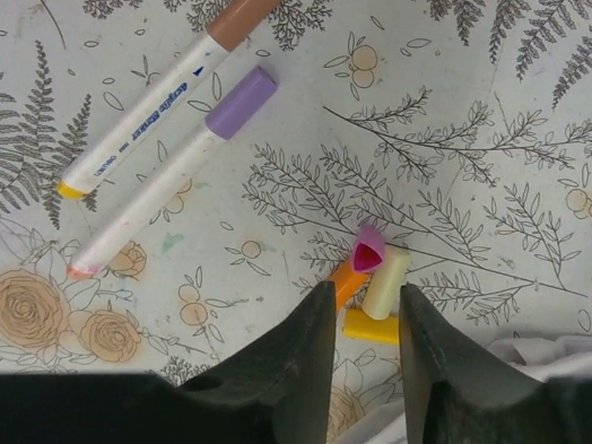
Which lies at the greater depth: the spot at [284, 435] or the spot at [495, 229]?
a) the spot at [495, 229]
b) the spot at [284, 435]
a

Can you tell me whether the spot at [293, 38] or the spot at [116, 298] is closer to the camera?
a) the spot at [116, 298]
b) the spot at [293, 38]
b

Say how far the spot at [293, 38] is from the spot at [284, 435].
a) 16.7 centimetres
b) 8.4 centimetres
a

